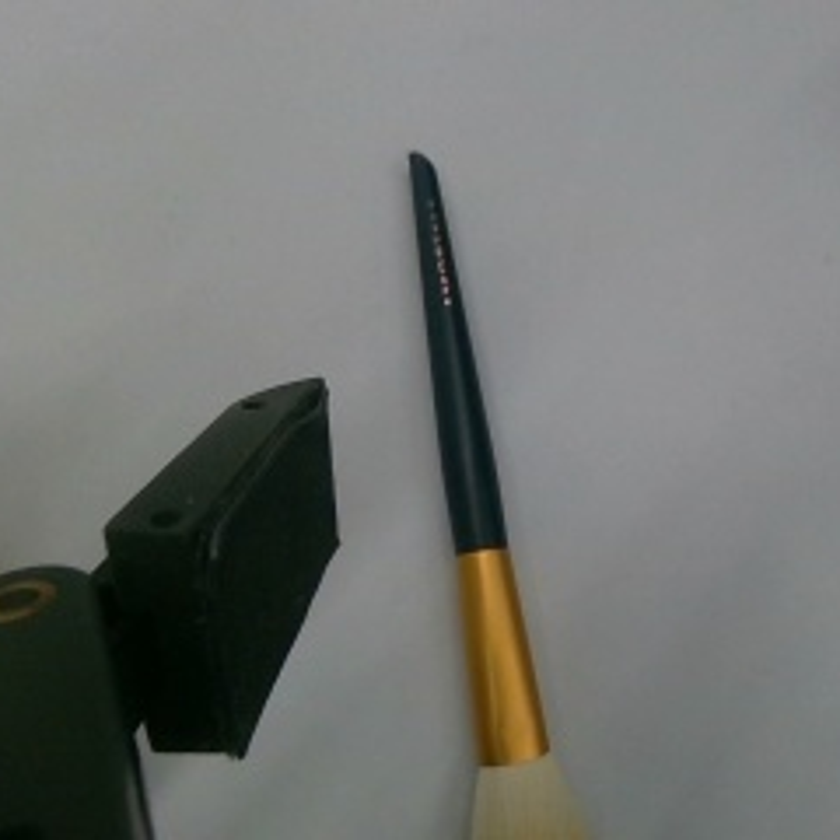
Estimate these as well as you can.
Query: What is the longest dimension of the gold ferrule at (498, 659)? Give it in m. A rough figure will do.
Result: about 0.05 m
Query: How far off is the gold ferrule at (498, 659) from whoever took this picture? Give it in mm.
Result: about 168 mm
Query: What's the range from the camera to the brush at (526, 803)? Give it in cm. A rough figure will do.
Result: about 16 cm
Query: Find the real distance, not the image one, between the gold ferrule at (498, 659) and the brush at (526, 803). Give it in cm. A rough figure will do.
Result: about 3 cm
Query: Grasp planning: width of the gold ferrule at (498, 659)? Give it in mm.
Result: about 13 mm
